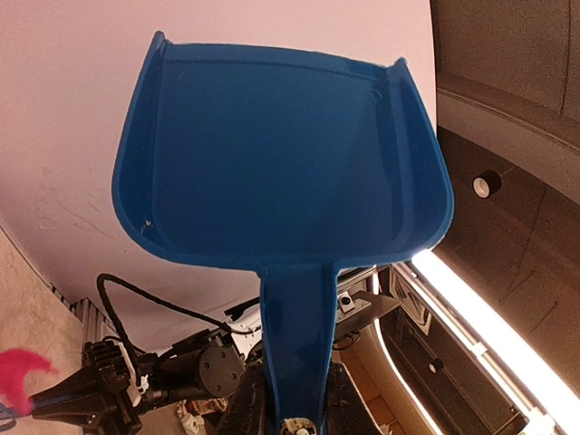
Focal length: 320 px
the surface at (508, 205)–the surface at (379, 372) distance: 399 cm
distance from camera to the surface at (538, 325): 256 cm
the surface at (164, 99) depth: 12 cm
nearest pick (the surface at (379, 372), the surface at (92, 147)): the surface at (92, 147)
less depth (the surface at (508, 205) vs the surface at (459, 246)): the surface at (508, 205)
